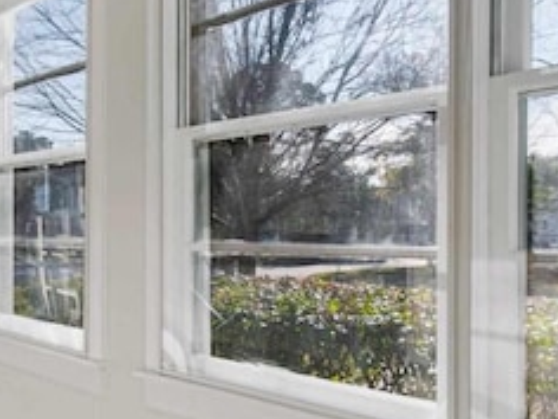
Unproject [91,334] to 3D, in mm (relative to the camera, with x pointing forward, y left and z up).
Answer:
(2387, 579, -386)

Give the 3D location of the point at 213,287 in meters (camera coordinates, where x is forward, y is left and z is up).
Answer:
(2.08, 0.17, -0.21)

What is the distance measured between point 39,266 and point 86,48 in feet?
2.71

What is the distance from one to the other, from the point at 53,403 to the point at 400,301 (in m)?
1.46

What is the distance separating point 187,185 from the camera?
2.14 m

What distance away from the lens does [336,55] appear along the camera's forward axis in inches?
70.1

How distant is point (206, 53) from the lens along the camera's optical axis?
2.12 metres

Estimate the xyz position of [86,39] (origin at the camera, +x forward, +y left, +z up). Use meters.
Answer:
(2.52, 0.62, 0.55)

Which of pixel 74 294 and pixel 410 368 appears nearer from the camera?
pixel 410 368

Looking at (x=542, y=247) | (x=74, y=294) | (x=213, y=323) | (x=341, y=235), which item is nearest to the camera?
(x=542, y=247)

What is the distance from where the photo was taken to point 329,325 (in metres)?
1.79

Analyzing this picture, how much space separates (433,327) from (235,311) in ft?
2.05

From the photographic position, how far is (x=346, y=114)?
5.65ft

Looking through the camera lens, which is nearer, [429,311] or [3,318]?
[429,311]

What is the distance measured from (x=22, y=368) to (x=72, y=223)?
1.80 ft

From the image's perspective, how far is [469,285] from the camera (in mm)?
1444

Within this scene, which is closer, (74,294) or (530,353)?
(530,353)

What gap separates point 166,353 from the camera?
83.8 inches

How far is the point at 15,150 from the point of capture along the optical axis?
2986mm

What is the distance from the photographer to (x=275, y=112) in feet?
6.26

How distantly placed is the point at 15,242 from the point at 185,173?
1.14 meters

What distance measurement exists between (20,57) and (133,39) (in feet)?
3.00

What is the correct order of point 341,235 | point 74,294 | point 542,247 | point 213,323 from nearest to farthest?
point 542,247
point 341,235
point 213,323
point 74,294
